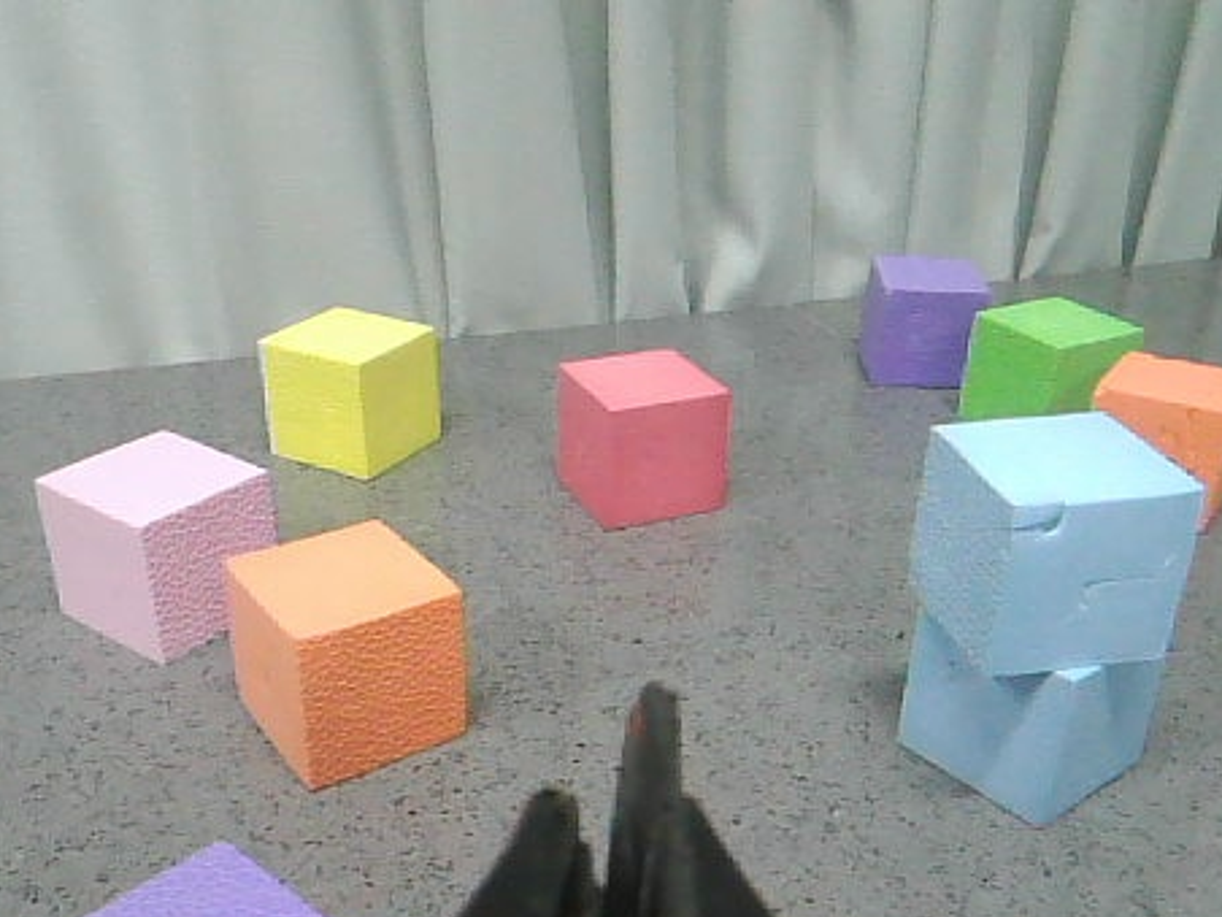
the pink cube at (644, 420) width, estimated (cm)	8.0
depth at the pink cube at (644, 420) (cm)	58.6
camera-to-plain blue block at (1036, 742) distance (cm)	42.6
